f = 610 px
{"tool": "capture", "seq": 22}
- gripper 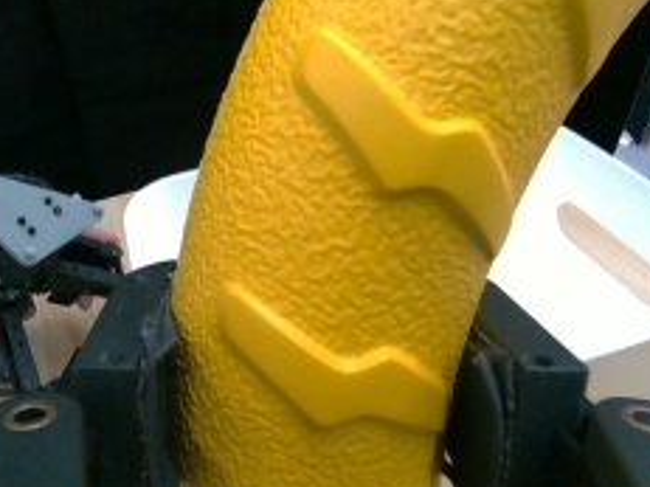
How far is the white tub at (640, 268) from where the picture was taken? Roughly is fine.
I'd say 340 millimeters.
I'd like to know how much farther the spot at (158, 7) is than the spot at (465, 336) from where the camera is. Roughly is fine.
It's 1194 millimeters farther away.
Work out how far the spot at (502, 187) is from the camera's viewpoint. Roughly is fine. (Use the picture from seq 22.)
It's roughly 73 millimeters from the lens.
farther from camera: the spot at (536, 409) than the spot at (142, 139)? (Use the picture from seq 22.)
nope
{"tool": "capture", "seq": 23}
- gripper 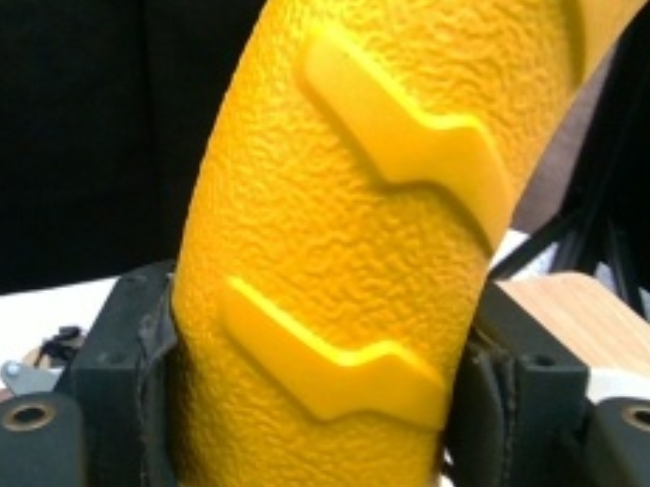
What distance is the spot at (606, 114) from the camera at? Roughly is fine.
Approximately 1456 millimeters.
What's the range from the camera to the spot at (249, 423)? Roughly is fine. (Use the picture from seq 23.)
Maybe 75 millimeters.
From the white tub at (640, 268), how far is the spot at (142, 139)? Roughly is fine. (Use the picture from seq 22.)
It's about 1265 millimeters.
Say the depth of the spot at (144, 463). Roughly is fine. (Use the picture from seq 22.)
Roughly 70 millimeters from the viewpoint.
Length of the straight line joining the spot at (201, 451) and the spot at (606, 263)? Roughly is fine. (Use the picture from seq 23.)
Around 1632 millimeters.
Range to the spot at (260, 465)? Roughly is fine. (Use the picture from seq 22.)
Estimated at 75 millimeters.
